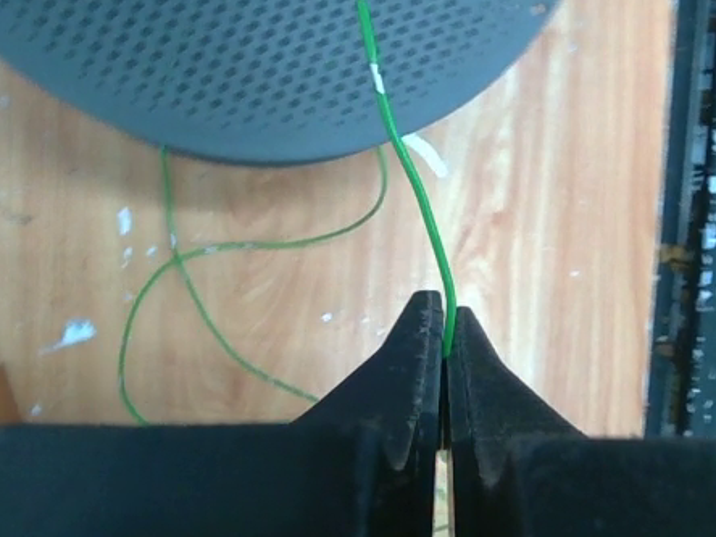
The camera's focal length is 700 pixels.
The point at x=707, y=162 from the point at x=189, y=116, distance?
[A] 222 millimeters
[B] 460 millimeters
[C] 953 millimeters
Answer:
[A]
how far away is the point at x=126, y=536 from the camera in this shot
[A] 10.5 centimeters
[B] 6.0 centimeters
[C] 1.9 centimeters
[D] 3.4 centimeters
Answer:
[D]
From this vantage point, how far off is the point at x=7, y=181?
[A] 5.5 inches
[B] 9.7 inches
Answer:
[B]
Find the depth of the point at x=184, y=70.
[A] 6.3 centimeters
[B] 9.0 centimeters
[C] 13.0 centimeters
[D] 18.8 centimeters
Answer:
[D]
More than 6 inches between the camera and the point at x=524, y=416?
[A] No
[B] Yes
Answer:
[A]
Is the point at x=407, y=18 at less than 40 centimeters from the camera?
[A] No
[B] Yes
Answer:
[B]
